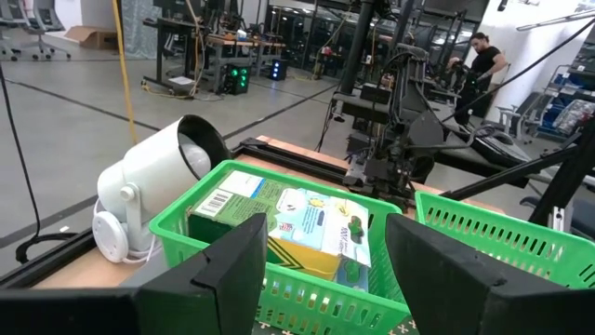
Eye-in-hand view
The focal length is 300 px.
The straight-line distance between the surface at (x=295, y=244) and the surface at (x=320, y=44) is 6.55 metres.
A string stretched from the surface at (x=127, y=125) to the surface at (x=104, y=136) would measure 0.37 metres.
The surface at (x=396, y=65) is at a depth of 0.71 metres.
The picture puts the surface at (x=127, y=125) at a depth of 2.98 metres.
